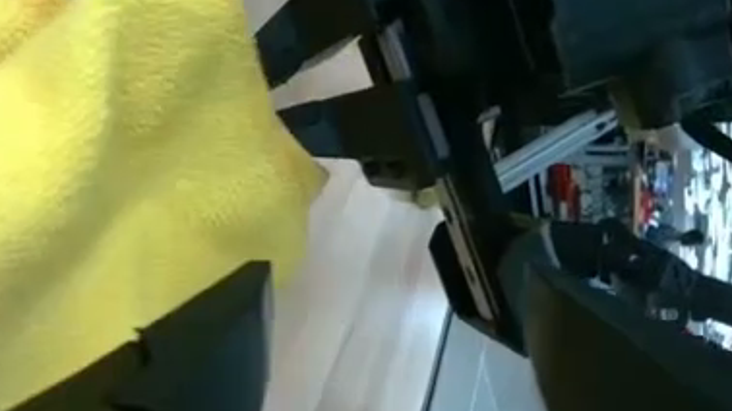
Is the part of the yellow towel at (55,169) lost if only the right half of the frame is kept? Yes
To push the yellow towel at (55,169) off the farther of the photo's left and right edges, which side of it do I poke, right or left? Left
